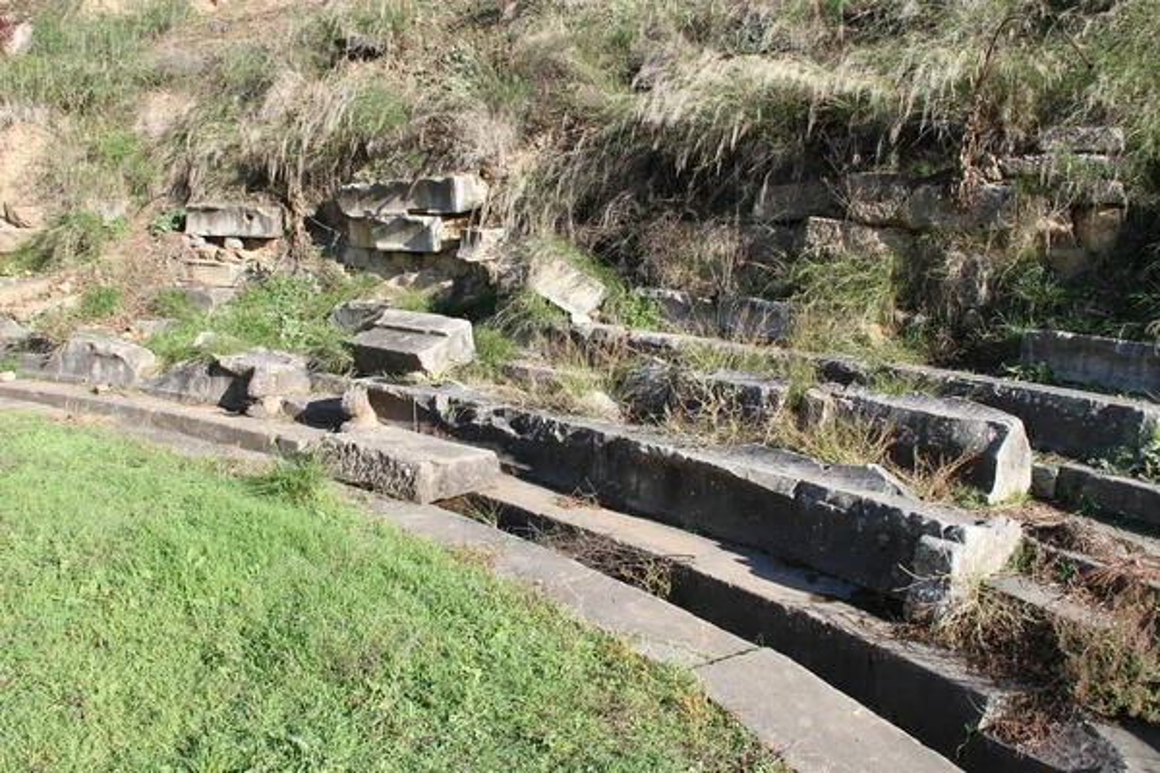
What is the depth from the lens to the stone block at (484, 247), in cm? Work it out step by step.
Opposite edges: (459, 243), (504, 243)
Actual size parallel to the image plane ≈ 35.4 cm
Size in pixels = 504 - 459 = 45 px
Focal length ≈ 1020 px
Distance from the camera = focal length · actual size / size in pixels = 1020 · 35.4 / 45 = 802.4 cm
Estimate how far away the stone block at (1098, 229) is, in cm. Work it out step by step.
Opposite edges: (1071, 216), (1125, 216)
Actual size parallel to the image plane ≈ 30.5 cm
Size in pixels = 1125 - 1071 = 54 px
Distance from the camera = focal length · actual size / size in pixels = 1020 · 30.5 / 54 = 576.1 cm
